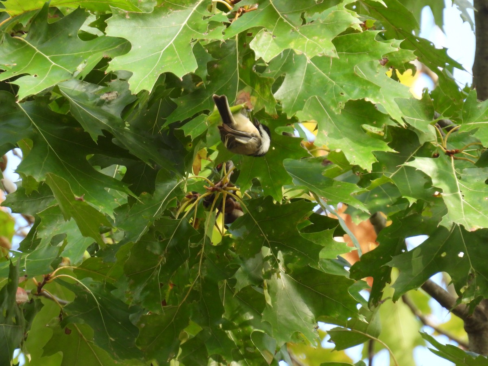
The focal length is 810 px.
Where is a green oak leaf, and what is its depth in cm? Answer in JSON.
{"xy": [340, 76], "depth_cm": 99.4}
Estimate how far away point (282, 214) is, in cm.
108.0
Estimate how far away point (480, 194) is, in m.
1.08
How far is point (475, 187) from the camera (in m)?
1.09
